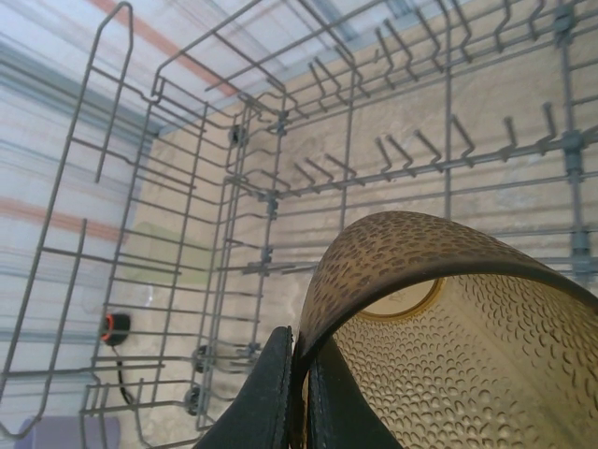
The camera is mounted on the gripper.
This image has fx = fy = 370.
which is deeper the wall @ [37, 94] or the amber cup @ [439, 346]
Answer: the wall
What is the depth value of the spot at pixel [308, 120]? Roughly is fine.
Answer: 0.51 m
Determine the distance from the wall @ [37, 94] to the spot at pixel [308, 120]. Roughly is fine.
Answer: 0.58 m
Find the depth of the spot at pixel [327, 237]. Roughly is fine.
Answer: 0.43 m
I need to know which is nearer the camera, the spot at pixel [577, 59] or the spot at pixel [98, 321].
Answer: the spot at pixel [577, 59]
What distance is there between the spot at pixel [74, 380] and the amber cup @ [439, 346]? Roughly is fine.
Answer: 0.84 m
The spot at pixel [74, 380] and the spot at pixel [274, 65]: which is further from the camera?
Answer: the spot at pixel [74, 380]
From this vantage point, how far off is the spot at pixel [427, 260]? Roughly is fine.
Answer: 0.07 m
